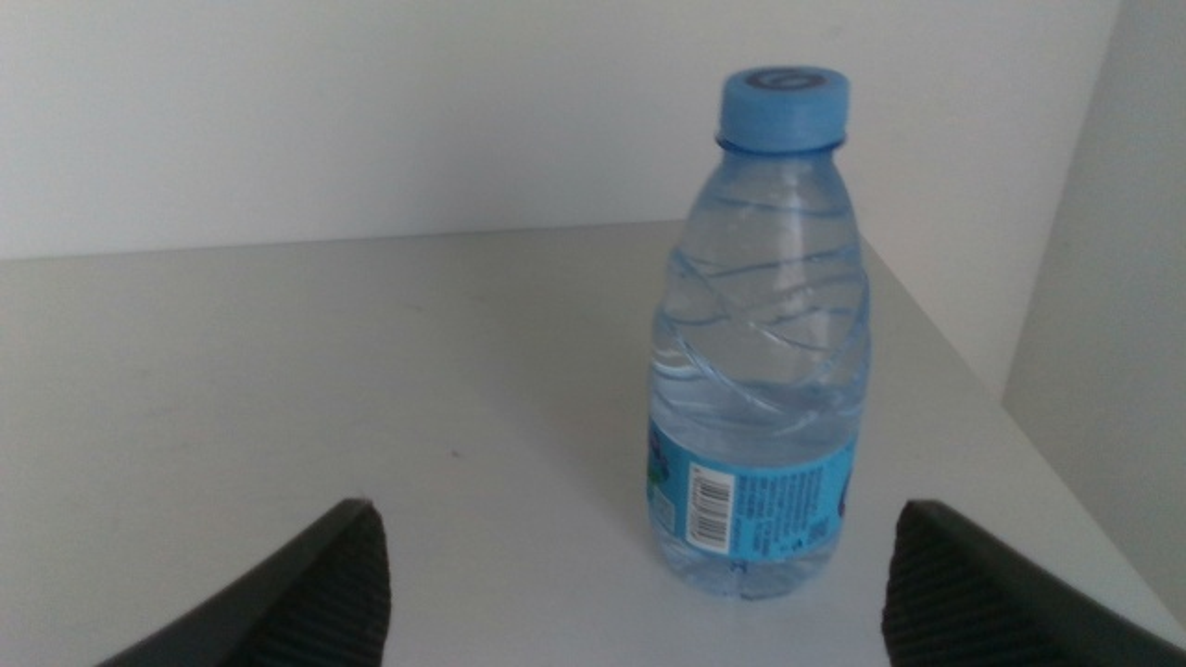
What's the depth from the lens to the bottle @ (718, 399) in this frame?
That's 23.5 cm.
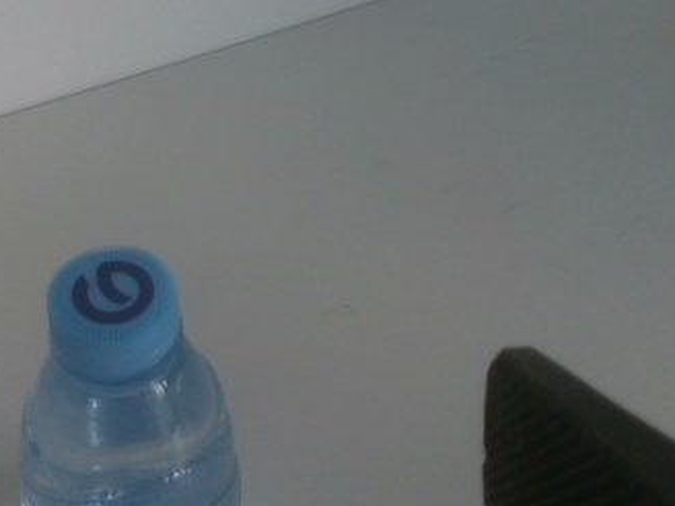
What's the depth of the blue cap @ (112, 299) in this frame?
That's 21.9 cm.
